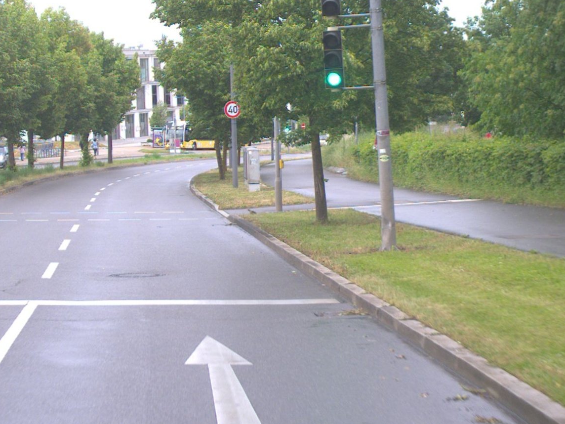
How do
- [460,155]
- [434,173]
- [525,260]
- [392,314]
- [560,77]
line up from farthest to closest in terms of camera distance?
1. [434,173]
2. [460,155]
3. [560,77]
4. [525,260]
5. [392,314]

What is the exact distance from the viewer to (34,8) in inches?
2661

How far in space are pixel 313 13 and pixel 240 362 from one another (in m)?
18.3

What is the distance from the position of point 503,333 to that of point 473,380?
1705mm

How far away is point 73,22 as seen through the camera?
77294 millimetres

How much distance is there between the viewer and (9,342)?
41.9ft

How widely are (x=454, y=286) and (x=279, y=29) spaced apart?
44.1 ft

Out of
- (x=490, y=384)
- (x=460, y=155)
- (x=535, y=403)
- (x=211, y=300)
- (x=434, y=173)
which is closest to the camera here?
(x=535, y=403)

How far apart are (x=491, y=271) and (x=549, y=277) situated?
1.12 metres

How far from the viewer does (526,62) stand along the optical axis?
40105 mm

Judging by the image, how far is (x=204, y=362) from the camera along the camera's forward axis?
11.7 meters

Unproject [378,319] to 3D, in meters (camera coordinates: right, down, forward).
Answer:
(0.83, 0.93, 14.88)

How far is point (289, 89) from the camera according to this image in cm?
2929

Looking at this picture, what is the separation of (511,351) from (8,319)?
4.94 m

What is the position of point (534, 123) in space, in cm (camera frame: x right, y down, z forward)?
(657, -229, 4447)

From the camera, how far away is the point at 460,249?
70.7 feet

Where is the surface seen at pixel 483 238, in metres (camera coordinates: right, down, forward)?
(2.71, 0.36, 22.99)

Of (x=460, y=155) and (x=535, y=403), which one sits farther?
(x=460, y=155)

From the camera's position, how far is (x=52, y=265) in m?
20.9

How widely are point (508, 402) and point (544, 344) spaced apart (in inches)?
68.4

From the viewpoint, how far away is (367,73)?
2940 centimetres

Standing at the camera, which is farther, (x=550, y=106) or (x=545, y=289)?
(x=550, y=106)

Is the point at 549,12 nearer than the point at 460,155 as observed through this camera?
Yes
